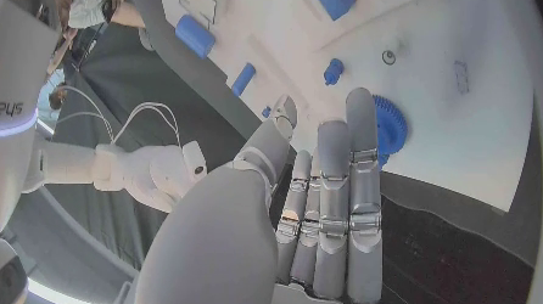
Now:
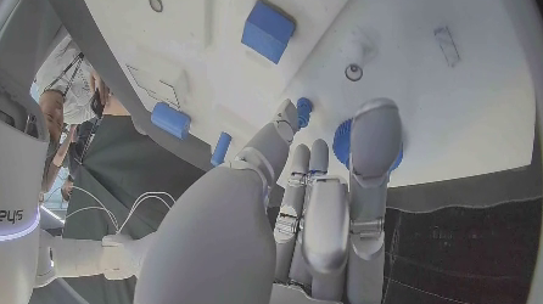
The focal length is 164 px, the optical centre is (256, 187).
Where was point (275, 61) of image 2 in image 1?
[334, 17]
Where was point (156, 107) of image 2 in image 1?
[182, 19]
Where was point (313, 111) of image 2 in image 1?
[343, 74]
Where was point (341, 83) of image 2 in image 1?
[376, 61]
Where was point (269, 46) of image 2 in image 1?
[334, 4]
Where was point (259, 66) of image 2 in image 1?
[311, 15]
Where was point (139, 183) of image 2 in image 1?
[136, 99]
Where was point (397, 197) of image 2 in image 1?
[388, 183]
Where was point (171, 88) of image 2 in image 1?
[213, 1]
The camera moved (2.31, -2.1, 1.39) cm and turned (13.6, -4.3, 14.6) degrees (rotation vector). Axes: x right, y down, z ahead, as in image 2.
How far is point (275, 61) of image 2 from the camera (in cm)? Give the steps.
Same point in image 1: (334, 17)
Lens distortion: too large to triangulate
Estimated depth ≈ 7.4 cm
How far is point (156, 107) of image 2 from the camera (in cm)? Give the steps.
Same point in image 1: (182, 19)
Lens distortion: too large to triangulate
Estimated depth ≈ 23.1 cm
